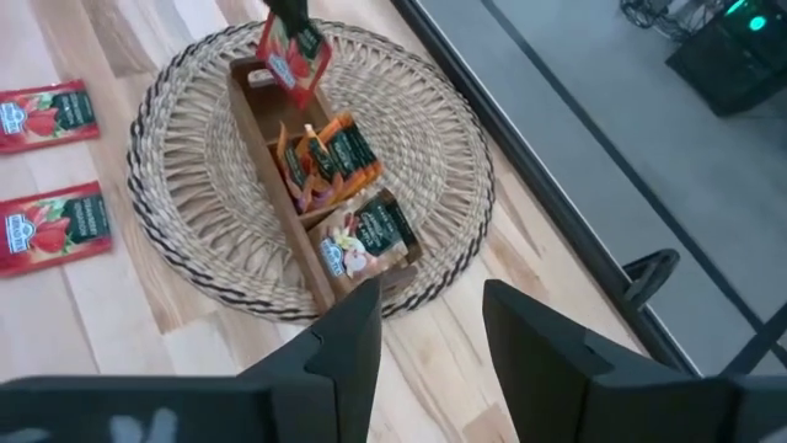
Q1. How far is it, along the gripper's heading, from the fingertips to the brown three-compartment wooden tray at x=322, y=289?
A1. 17.4 cm along the approach axis.

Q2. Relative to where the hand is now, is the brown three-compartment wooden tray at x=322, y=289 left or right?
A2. Left.

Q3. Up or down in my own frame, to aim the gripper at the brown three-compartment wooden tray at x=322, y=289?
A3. Shift down.

